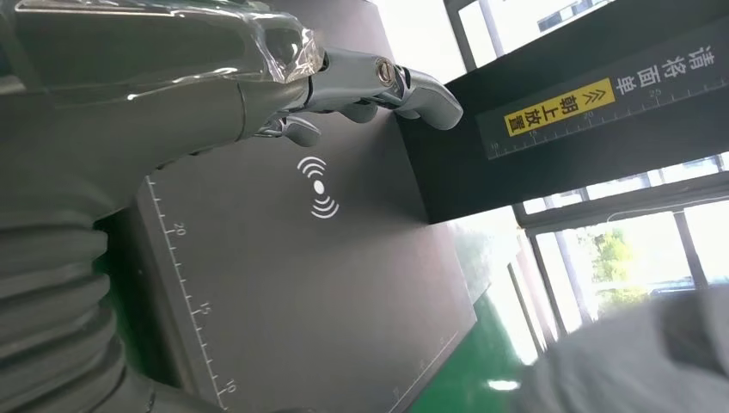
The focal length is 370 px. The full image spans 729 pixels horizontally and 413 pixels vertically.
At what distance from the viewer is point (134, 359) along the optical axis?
0.201 metres

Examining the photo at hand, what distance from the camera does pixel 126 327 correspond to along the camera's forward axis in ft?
0.664
